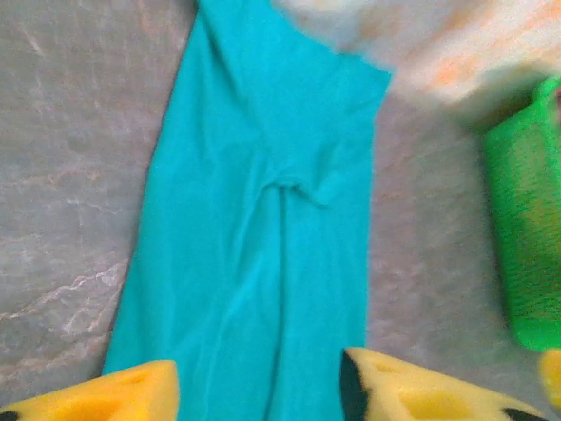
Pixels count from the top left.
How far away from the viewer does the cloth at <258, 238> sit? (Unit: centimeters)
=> 29.7 cm, roughly.
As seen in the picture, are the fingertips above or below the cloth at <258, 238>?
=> In the picture, the fingertips are below the cloth at <258, 238>.
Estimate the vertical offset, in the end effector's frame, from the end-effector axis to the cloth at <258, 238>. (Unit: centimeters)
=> The gripper should go 6.4 cm down.
